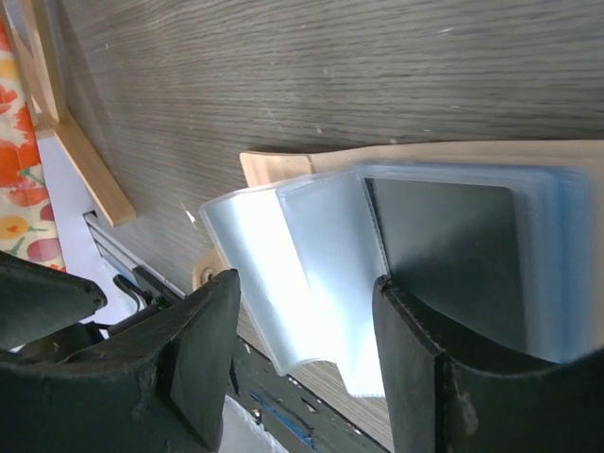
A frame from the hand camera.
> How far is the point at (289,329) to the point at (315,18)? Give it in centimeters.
About 12.2 centimeters.
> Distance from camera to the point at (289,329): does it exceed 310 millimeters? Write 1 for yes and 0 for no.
0
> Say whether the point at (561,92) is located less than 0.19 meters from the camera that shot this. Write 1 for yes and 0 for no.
1
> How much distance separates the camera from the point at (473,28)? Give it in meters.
About 0.097 meters.
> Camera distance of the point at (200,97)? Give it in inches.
About 8.3 inches.
